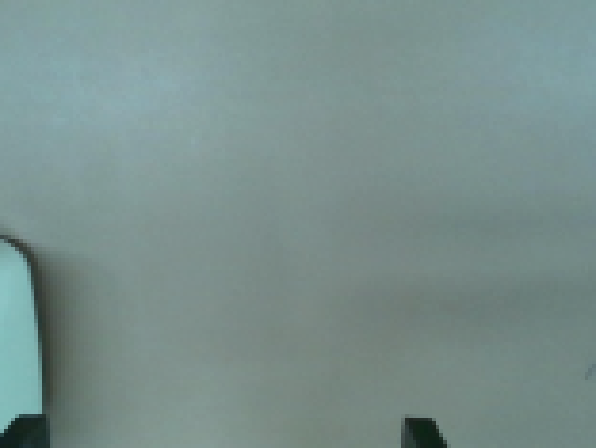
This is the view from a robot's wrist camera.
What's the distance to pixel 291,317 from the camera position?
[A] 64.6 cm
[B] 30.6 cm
[A]
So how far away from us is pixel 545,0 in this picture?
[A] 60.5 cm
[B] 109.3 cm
[A]
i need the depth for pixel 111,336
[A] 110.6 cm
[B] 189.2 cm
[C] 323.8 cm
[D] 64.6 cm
[D]
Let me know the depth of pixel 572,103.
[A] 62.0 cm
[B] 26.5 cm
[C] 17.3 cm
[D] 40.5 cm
[A]
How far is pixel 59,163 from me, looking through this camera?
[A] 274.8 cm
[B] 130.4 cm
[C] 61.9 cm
[C]
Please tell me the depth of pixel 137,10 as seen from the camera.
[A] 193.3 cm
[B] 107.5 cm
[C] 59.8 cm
[C]
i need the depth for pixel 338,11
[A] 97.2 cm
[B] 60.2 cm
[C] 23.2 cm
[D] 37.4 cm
[B]
